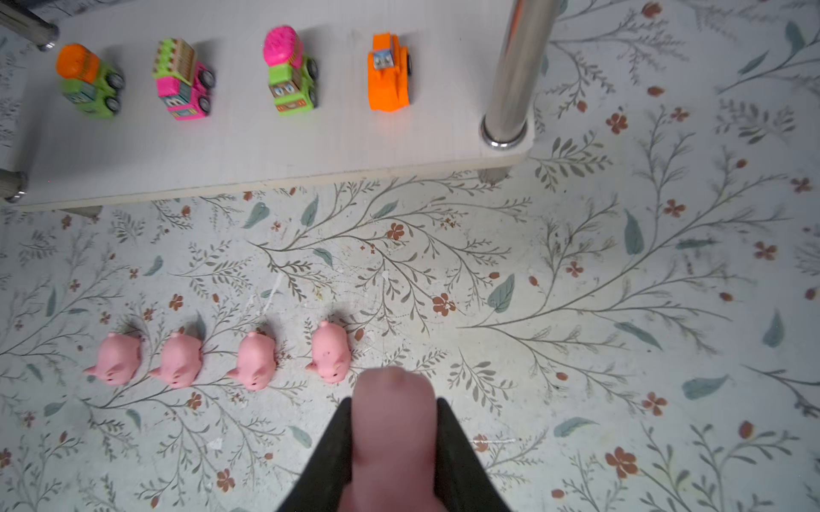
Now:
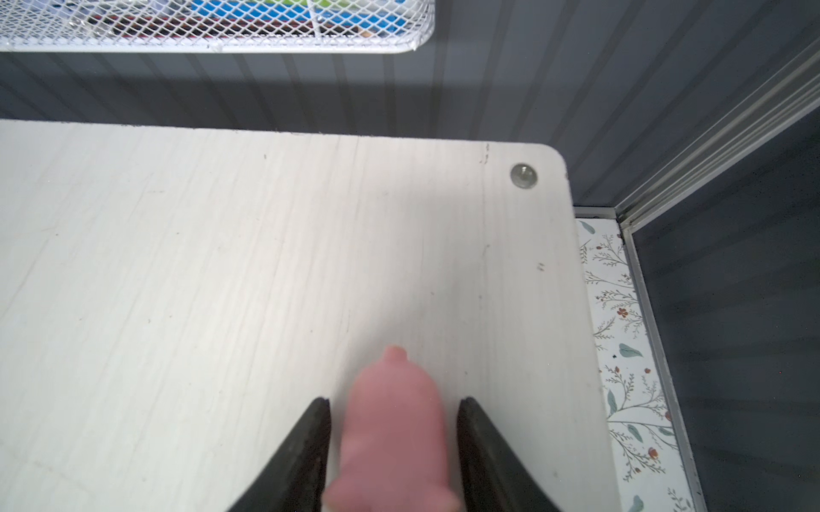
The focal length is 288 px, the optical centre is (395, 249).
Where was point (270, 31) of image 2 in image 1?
out of view
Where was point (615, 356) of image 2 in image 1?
out of view
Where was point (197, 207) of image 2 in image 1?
out of view
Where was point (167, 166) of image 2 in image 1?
out of view
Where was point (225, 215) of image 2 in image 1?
out of view
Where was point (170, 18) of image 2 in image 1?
out of view
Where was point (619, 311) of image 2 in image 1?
out of view
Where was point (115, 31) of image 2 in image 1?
out of view
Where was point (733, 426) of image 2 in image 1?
out of view
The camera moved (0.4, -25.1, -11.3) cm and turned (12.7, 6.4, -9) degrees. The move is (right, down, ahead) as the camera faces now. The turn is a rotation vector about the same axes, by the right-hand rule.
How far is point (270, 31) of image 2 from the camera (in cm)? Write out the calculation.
In image 1: out of view, so can't triangulate
Depth ≈ 17.7 cm
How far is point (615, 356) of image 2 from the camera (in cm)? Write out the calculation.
In image 1: out of view, so can't triangulate
Depth ≈ 42.0 cm
